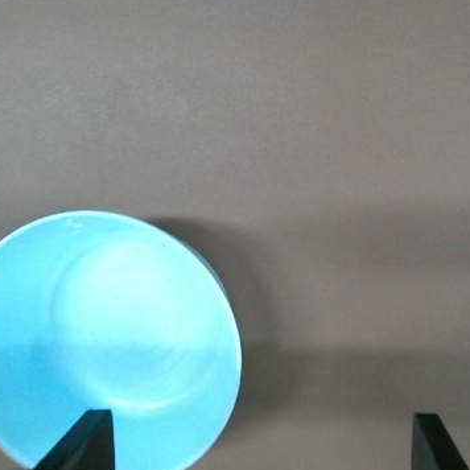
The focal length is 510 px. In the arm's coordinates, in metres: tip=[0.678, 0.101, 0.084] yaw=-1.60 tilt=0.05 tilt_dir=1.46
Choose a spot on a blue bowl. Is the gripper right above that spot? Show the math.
Blue bowl: pixel (89, 309)
Spot straight below the gripper: (286, 339)
Offset right in the image ≈ -0.096 m
Offset up in the image ≈ 0.017 m
Image right, in the arm's axes = (cos(yaw), sin(yaw)) = (cos(-1.60), sin(-1.60)) = (-0.029, -1.000)
Image up, in the arm's axes = (-sin(yaw), cos(yaw)) = (1.000, -0.029)
Move = offset right × image right + offset up × image up = -0.096 × (-0.029, -1.000) + 0.017 × (1.000, -0.029) = (0.020, 0.096) m
Target = tip + move = (0.678, 0.101) + (0.020, 0.096) = (0.698, 0.197) m
Length of the move = √(0.020² + 0.096²) = 0.098 m
Lined up (within 0.02 m)? 0.098 ≥ 0.02, so no
